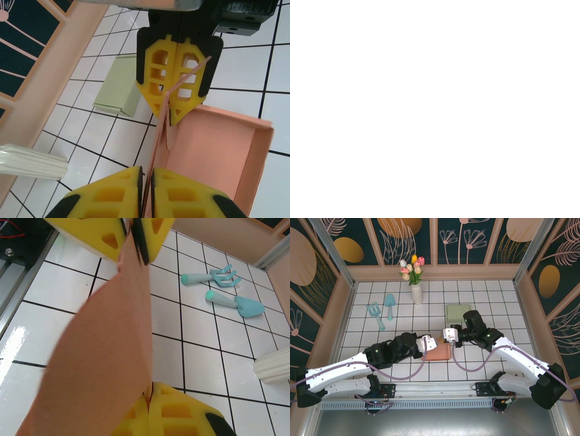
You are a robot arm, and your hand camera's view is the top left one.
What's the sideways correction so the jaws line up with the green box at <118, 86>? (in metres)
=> left 0.064
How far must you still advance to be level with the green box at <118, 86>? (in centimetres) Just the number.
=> 34.5
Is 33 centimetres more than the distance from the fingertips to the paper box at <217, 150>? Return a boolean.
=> true
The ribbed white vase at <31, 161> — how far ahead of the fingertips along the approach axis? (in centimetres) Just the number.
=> 22.6
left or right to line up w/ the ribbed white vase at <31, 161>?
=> left
